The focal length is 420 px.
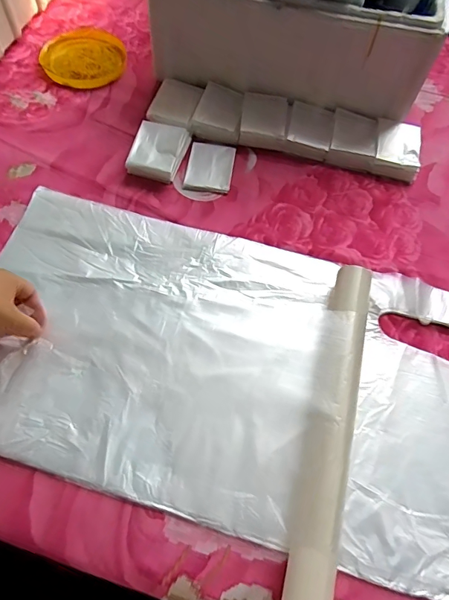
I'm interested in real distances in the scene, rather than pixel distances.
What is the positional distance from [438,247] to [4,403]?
53.3 centimetres

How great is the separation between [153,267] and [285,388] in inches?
8.28

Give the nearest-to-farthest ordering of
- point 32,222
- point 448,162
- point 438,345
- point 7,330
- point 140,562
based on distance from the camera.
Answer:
point 140,562, point 7,330, point 438,345, point 32,222, point 448,162

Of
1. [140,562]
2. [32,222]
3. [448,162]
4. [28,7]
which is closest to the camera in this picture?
[140,562]

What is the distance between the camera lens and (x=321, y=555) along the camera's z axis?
341 millimetres

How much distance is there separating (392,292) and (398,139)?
244 mm

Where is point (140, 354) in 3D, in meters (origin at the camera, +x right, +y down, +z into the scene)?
(-0.090, 0.058, 0.447)

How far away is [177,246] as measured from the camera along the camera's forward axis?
51.3 centimetres

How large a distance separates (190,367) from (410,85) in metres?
0.477

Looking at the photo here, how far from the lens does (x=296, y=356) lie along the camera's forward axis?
1.432 feet

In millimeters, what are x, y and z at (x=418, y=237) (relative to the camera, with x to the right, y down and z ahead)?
(253, -82, 544)

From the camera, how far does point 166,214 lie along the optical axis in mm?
546

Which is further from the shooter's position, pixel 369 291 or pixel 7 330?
pixel 369 291

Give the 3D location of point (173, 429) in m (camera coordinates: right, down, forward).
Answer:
(-0.051, 0.129, 0.416)

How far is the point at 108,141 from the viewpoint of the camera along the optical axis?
1.936 feet

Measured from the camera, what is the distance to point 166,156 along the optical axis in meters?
0.565

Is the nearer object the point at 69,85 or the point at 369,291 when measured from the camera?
the point at 369,291

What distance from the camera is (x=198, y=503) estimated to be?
1.256ft

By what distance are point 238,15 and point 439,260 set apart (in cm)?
41.0

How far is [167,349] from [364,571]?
0.890 feet

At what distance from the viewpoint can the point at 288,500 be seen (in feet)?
1.237

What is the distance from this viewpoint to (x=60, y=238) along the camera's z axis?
0.510 metres

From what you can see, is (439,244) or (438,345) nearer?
(438,345)
